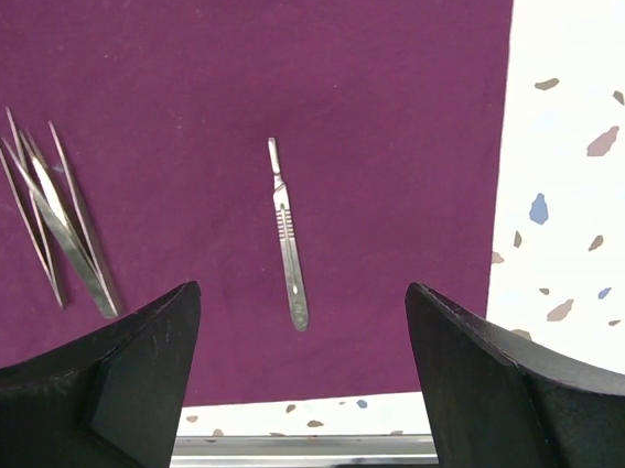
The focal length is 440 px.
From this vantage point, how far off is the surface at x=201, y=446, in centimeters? 35 cm
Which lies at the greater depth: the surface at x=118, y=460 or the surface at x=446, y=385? the surface at x=446, y=385
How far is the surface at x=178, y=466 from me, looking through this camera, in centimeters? 36 cm
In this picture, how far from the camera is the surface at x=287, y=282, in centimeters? 30 cm
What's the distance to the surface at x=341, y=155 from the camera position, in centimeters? 27 cm
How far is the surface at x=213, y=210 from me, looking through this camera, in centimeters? 28 cm
